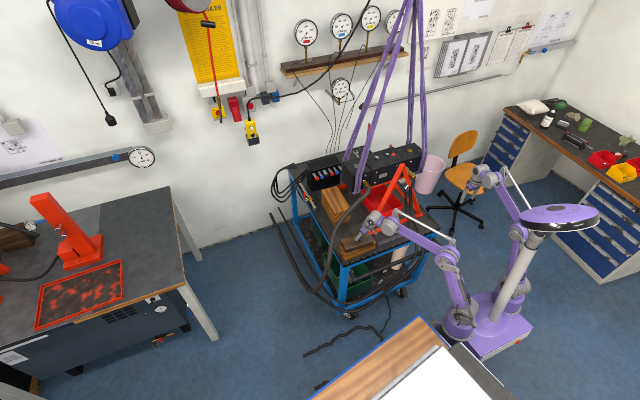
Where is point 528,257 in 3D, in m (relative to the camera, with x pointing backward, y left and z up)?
(-1.359, -0.912, -0.252)

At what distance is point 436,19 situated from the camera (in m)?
2.46

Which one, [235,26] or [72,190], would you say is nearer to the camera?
[235,26]

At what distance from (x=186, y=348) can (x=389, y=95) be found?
107.40 inches

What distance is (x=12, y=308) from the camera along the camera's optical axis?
1.72 metres

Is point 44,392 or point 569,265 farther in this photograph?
point 569,265

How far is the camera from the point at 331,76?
244.2cm

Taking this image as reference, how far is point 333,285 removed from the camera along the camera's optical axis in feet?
8.48

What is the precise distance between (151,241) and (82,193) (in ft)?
2.37

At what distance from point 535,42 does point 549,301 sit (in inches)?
98.83

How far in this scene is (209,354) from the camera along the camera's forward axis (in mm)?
2422

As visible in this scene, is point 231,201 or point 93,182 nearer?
point 93,182

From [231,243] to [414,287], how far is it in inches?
72.01

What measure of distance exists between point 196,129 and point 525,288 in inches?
91.56

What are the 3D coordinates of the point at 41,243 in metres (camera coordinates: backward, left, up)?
(-2.027, 1.817, -0.284)

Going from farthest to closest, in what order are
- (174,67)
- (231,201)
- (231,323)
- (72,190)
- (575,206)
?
(231,201) > (231,323) > (72,190) > (174,67) > (575,206)

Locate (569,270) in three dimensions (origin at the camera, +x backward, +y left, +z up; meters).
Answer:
(-2.938, -2.360, -0.667)

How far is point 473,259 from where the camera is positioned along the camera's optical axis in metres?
3.03

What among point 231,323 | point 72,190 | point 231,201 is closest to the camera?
point 72,190

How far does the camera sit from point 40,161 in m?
1.99

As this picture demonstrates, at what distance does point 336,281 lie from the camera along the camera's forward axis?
2.44m

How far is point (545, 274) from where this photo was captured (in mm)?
2909

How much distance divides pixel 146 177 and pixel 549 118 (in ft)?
11.91
